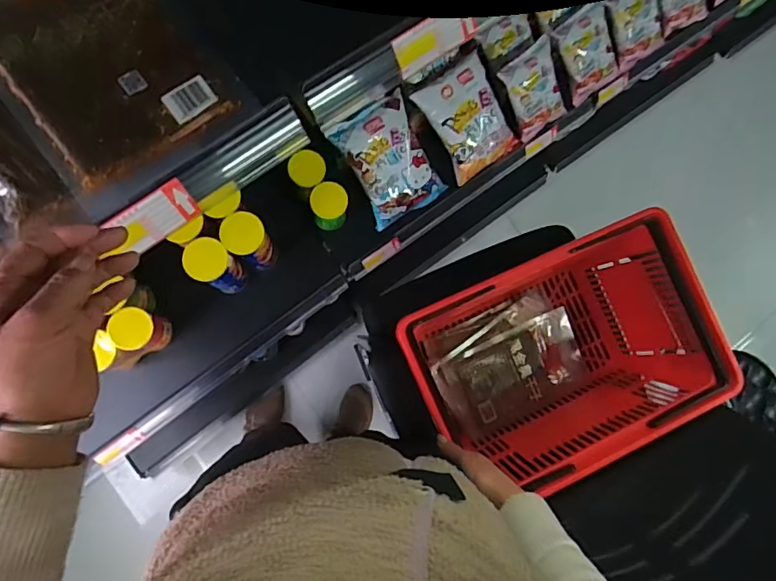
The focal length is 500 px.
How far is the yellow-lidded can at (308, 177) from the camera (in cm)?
98.3
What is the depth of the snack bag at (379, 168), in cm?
100.4
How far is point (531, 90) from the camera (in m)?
1.044
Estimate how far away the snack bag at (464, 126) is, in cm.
103.5
